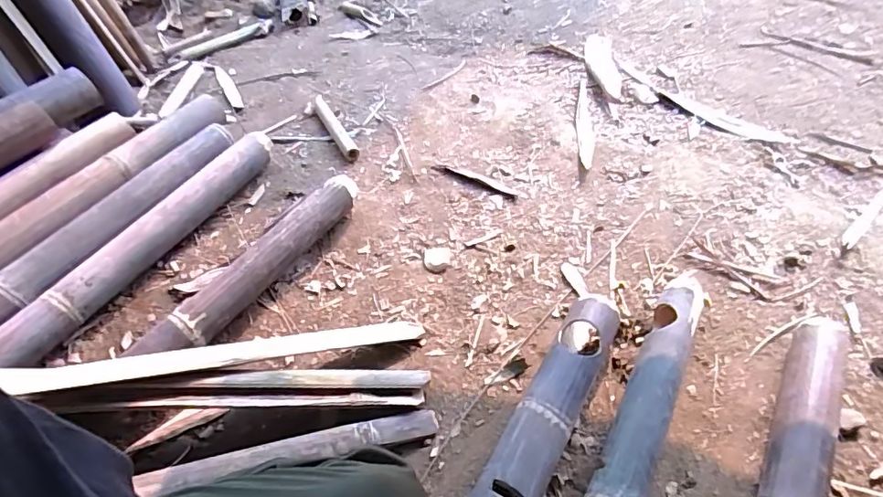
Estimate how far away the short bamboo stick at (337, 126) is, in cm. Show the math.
Opposite edges: (314, 97), (356, 160)
True size ~ 15.0 cm
Size in pixels = sqrt((356 - 314)**2 + (160 - 97)**2) = 76 px
Focal length ~ 510 px
Depth = focal length * true size / size in pixels = 510 * 15.0 / 76 = 100.7 cm
